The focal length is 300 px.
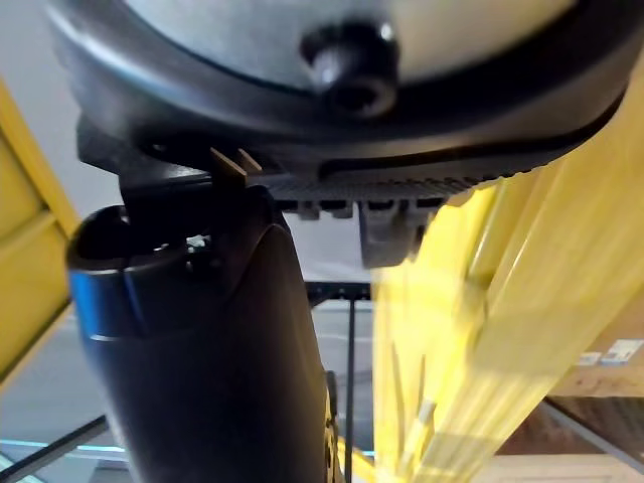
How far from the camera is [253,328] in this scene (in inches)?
2.22

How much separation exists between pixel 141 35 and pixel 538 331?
0.458 feet

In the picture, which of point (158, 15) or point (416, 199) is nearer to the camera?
point (158, 15)

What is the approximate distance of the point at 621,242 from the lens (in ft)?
0.269

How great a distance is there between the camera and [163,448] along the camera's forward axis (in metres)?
0.057

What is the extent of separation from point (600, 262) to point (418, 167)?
0.065m

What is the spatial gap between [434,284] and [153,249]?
13.5 cm

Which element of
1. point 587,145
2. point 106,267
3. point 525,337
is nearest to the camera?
point 106,267

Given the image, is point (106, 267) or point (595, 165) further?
point (595, 165)

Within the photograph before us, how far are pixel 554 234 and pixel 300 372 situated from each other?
0.254 ft

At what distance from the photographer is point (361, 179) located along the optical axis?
75mm

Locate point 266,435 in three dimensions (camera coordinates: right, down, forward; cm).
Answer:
(-1.3, 3.9, 6.3)

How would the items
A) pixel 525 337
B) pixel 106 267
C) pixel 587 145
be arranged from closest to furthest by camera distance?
pixel 106 267
pixel 587 145
pixel 525 337

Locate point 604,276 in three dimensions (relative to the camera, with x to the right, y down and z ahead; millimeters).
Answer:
(82, 9, 90)

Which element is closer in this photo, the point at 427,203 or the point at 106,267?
the point at 106,267

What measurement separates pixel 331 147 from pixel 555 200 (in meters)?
0.060

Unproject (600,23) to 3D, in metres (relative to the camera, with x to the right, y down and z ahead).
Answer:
(0.044, -0.036, 0.048)

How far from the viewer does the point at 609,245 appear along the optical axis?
0.083 m

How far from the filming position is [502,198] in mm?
88

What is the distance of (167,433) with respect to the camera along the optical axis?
5.6 cm

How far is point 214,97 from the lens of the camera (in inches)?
2.16

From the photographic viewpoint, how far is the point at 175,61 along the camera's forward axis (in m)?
0.052
